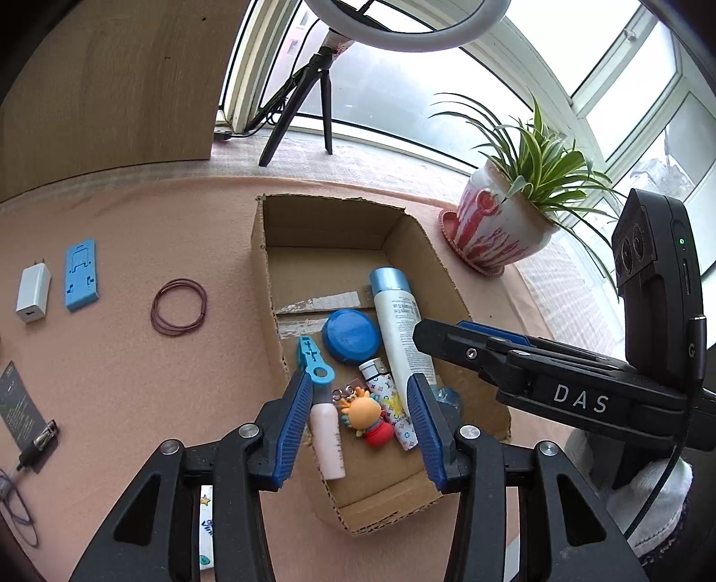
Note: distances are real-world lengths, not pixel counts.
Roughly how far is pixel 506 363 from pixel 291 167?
0.383 m

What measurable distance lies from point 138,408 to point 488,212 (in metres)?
0.430

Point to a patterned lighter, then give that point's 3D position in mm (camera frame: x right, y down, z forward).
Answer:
(389, 403), at (24, 78, 209)

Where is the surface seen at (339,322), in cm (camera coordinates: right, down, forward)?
(-1.7, 1.5, 23.3)

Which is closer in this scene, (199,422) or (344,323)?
(199,422)

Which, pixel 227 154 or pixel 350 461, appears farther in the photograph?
pixel 227 154

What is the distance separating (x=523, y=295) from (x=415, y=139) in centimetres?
44.3

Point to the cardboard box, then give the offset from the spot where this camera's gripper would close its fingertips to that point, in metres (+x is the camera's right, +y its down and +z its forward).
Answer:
(264, 286), offset (-0.065, -0.047, 0.049)

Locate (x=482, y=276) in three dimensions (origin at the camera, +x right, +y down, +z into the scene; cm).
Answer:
(19.7, -4.7, 41.0)

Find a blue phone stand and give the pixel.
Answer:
(80,273)

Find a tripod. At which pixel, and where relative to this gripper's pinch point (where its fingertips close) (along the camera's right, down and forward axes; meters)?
(293,106), offset (-0.090, -0.305, 0.165)

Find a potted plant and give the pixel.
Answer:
(496, 233)

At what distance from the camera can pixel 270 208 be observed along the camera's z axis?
0.737ft

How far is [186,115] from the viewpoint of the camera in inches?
9.28

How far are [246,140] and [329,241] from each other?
0.852 ft

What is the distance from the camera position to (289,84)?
0.289 metres

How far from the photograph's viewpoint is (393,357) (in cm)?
22.1

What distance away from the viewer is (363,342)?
23.2 centimetres

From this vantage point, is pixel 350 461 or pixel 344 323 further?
pixel 344 323

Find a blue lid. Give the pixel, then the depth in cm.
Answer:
(351, 333), 23.2 cm

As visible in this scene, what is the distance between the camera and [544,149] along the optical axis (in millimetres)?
243

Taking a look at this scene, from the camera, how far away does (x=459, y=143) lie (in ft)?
2.057

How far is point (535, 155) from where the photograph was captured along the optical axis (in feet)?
0.759
